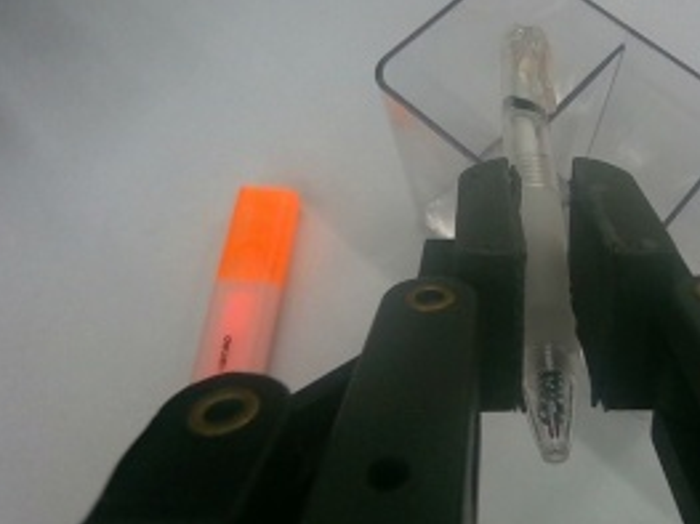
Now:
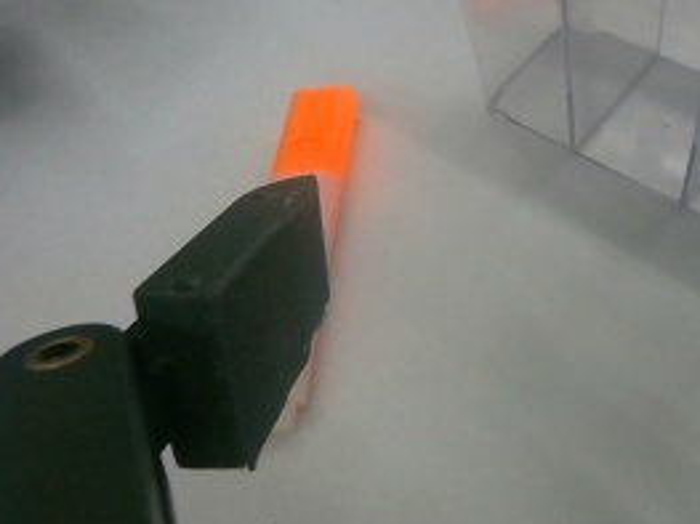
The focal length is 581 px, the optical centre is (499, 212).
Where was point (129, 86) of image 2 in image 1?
[69, 128]
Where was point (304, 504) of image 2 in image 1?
out of view
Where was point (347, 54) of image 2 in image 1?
[293, 132]
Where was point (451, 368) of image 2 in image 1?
hidden
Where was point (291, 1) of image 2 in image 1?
[240, 54]
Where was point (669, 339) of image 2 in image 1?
[535, 462]
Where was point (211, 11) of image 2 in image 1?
[157, 50]
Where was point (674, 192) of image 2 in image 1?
hidden
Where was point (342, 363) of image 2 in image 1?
hidden
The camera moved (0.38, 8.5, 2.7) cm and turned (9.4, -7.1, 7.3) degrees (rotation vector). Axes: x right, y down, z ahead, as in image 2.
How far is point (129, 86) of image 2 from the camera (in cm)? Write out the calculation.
Same point in image 1: (69, 128)
Lens distortion: small
Without the rotation = (69, 128) rotated by (-9.4, 7.1, -7.3) degrees = (172, 273)
Parallax in y = 273 - 86 = 187 px
Pixels from centre = 273 - 212 = 61 px
Depth = (focal length * move down - pixels from centre * move ahead) / parallax = (581 * 8.5 - 61 * 2.7) / 187 = (4938.5 - 164.7) / 187 = 4773.8 / 187 = 25.5 cm
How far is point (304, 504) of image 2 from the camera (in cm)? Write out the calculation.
Same point in image 1: out of view, so can't triangulate
Depth ~ 15.2 cm
